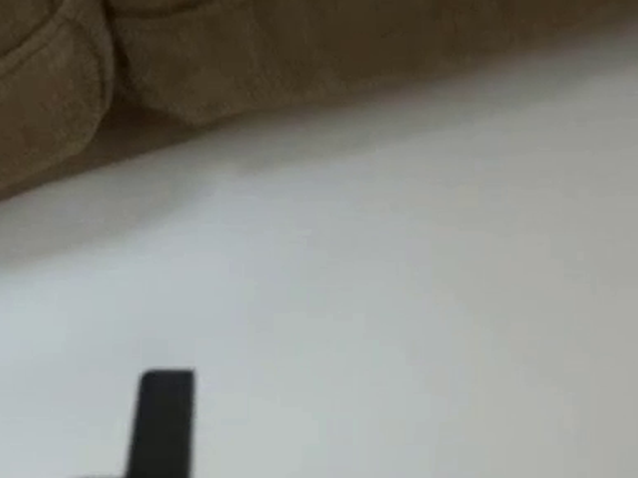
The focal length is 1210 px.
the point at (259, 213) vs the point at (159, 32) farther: point at (259, 213)
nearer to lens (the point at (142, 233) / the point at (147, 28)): point at (147, 28)
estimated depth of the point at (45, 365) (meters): 0.575
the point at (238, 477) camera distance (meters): 0.551
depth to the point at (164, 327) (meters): 0.578
